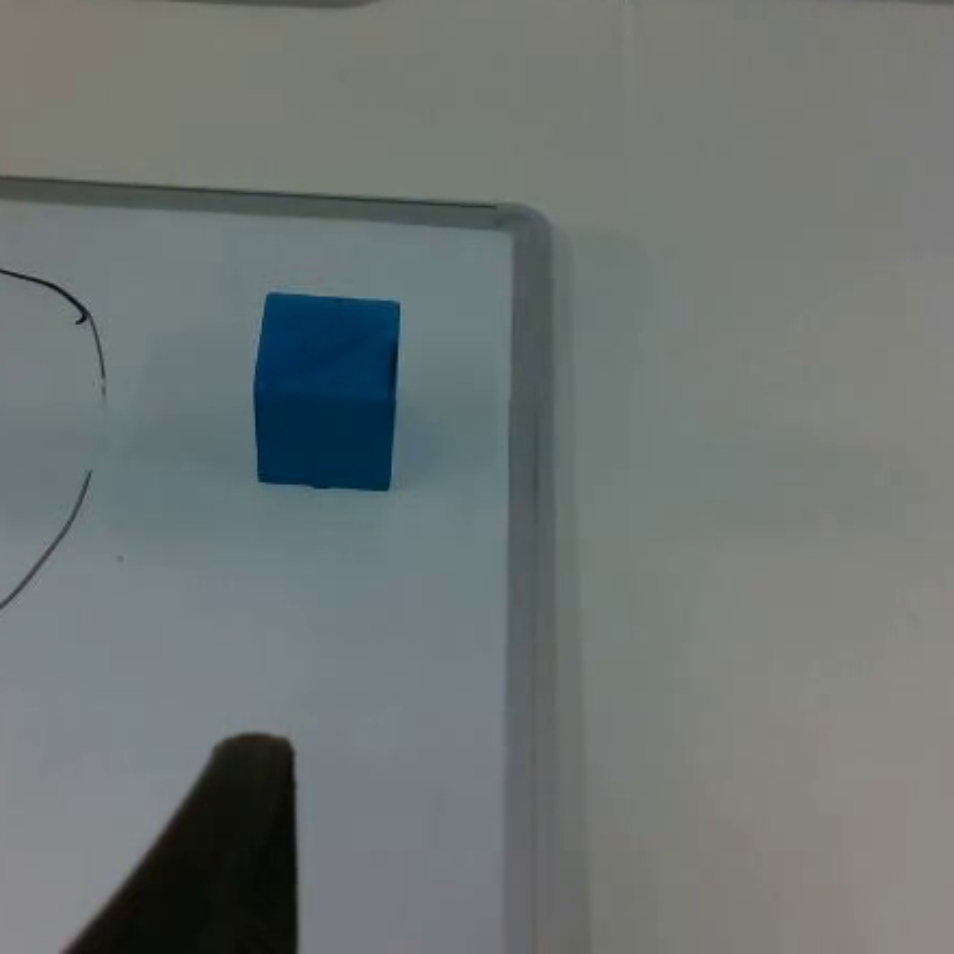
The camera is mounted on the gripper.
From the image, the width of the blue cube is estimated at 1.9 inches.
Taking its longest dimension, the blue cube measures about 2.7 inches.
